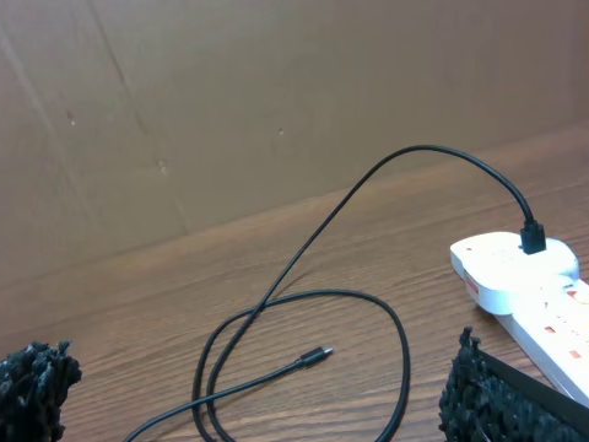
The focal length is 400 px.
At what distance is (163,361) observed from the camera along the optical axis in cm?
38.5

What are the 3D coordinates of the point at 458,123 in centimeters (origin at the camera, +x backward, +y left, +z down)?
(-61.7, -24.4, -14.6)

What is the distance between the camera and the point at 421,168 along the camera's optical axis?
62.0cm

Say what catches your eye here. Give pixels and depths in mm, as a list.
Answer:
- plug (534,233): 291 mm
- brown cardboard wall (239,111): 582 mm
- strip (558,312): 287 mm

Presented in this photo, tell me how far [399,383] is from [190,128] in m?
0.451

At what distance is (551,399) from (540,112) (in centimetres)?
66.6

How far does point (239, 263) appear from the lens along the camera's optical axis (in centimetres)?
51.9

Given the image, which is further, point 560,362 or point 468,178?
point 468,178

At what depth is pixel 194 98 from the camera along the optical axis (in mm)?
568

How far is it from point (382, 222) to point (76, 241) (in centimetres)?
50.0

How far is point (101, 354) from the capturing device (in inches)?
16.64

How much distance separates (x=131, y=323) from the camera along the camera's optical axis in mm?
460

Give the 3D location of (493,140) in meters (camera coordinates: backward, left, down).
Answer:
(-0.632, -0.302, -0.123)

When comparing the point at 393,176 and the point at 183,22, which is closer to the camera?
the point at 183,22

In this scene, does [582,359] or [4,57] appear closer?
[582,359]

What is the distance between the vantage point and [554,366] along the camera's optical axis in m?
0.261

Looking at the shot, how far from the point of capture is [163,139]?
590 mm

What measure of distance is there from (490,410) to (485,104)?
61.4 cm
